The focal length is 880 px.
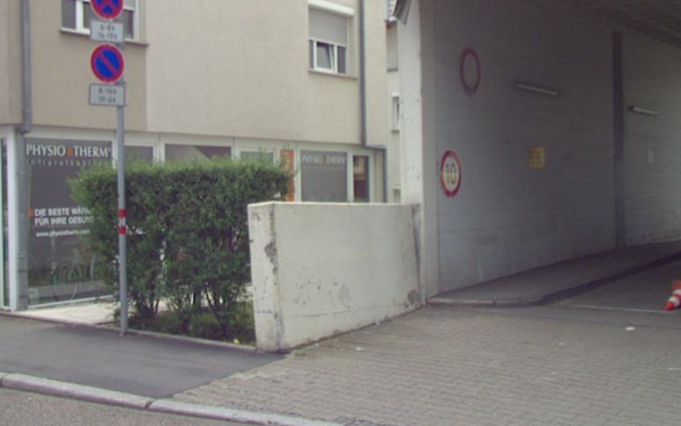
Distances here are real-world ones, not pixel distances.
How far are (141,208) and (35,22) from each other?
382 cm

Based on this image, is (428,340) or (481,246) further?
(481,246)

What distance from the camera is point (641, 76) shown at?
57.6 feet

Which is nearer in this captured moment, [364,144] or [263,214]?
[263,214]

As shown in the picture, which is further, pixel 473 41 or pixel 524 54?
pixel 524 54

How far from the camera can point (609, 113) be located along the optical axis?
15967 mm

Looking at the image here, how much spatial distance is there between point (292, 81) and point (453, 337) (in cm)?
857

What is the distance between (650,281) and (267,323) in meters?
5.91

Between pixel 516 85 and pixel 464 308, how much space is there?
3.72m

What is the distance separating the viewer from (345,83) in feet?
59.2

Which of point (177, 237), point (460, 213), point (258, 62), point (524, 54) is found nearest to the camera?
point (177, 237)

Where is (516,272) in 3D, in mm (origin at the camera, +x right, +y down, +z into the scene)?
(2356, 778, 12625)

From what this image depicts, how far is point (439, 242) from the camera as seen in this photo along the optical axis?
35.4 feet

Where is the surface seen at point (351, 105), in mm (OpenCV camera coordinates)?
(193, -2141, 18269)

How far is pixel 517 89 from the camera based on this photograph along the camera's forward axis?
1270 cm

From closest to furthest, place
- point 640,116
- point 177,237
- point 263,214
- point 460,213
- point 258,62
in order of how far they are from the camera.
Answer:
point 263,214, point 177,237, point 460,213, point 258,62, point 640,116

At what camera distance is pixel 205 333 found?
9.17 m

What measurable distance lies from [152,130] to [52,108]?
6.55ft

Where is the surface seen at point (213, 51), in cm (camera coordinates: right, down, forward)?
(-215, -265, 1465)

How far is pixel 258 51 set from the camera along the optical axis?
15.7 meters

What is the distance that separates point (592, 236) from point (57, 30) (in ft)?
29.9

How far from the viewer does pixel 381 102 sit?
63.2 ft

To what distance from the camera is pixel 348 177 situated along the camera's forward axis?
18.5 m
